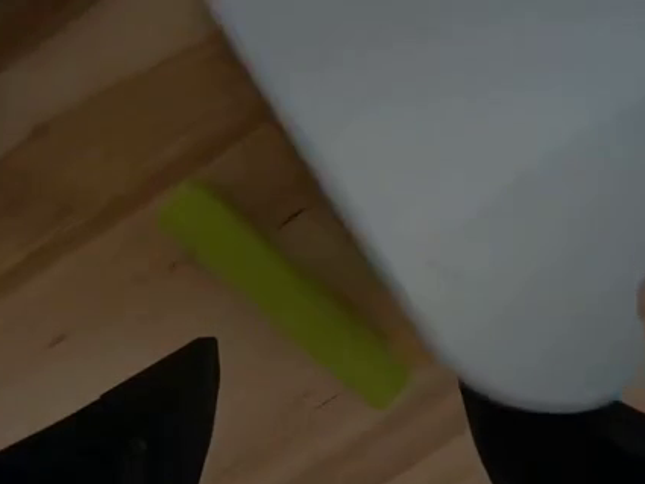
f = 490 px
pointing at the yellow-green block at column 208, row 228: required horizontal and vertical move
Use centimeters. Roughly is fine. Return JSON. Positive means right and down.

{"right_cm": -4, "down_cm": -2}

